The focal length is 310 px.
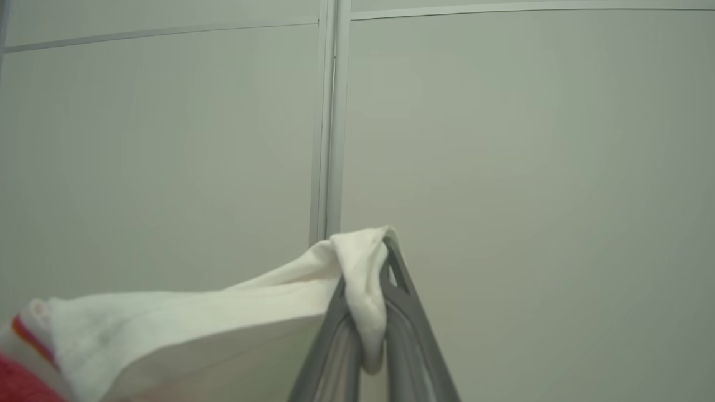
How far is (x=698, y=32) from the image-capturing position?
0.517 m

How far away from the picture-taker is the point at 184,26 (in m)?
0.769

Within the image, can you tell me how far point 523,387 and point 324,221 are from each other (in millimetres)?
520

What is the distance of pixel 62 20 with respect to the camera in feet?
2.781

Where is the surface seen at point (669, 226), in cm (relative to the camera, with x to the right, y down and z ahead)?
(57.2, 4.5, 52.1)

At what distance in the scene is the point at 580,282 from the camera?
555mm

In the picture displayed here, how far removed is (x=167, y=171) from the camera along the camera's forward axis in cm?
75.1

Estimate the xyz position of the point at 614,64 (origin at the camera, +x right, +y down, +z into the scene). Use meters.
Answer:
(0.477, -0.255, 0.551)

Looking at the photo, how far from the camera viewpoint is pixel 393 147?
25.13 inches

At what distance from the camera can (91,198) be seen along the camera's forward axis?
30.87 inches

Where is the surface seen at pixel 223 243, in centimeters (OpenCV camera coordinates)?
(-30.6, 9.8, 71.1)

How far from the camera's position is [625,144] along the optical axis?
1.777 ft

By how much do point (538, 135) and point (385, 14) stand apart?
0.395 metres

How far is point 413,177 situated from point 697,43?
57.1 centimetres

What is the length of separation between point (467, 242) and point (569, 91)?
34.3 cm

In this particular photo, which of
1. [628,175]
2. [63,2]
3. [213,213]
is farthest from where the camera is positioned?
[63,2]

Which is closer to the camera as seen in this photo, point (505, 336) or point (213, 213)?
point (505, 336)

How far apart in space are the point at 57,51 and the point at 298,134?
0.730 metres

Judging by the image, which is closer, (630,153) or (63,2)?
(630,153)

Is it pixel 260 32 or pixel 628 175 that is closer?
pixel 628 175

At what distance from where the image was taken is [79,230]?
2.572 ft

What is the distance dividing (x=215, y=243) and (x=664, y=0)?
3.370 feet

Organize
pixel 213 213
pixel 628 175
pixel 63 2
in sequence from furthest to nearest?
1. pixel 63 2
2. pixel 213 213
3. pixel 628 175
